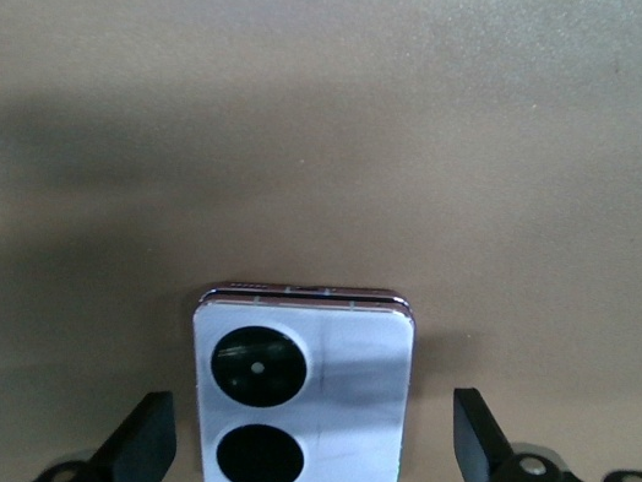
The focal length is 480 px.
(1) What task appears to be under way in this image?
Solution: The open gripper appears to be positioned to grasp the phone.
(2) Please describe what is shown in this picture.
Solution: A pale, silvery phone with two large round black camera areas lies on a plain brownish-grey surface, with dark gripper fingers visible on either side at the bottom.
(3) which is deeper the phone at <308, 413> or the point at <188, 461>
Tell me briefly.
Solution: The point at <188, 461>.
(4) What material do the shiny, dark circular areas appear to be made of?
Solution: Glossy dark glass
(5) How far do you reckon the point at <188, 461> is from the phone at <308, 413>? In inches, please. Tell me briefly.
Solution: Roughly 2.5 inches in a straight line.
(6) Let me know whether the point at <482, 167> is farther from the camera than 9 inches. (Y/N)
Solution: N
